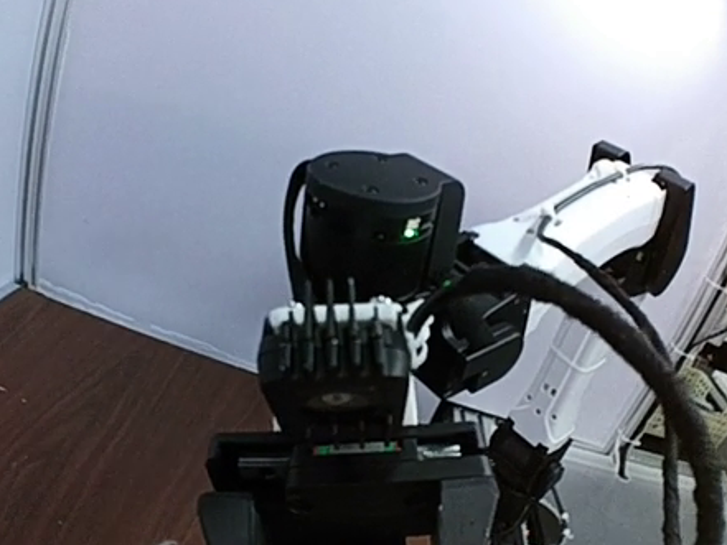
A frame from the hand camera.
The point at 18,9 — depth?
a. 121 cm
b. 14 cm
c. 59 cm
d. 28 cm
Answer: c.
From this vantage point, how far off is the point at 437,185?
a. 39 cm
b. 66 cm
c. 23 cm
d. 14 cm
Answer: c.
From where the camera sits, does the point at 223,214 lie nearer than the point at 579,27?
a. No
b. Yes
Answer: a.
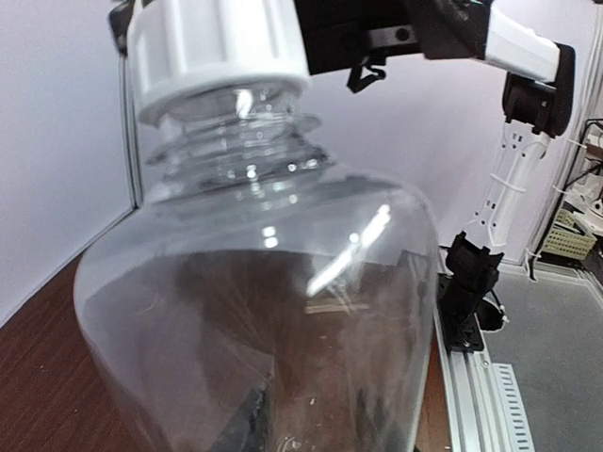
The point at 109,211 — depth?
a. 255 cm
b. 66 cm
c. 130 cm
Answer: b.
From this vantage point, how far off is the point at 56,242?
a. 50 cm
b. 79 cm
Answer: a.
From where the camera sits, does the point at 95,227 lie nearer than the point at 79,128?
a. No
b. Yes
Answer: a.
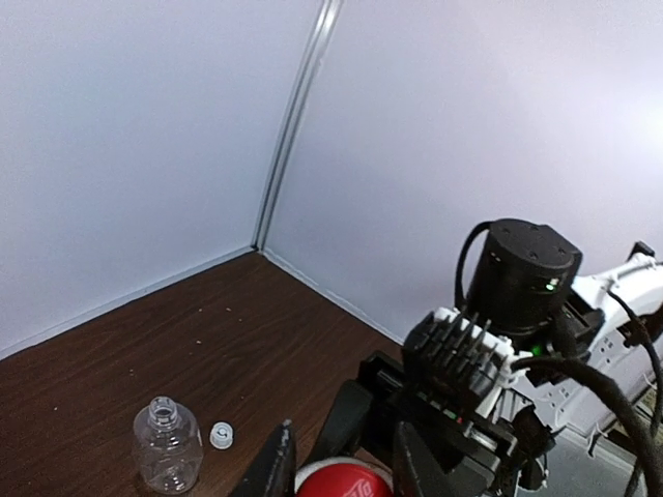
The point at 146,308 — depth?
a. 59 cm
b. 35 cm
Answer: a.
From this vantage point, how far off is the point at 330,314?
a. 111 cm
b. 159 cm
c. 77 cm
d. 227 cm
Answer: c.
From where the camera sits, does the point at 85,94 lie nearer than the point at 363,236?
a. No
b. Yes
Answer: b.
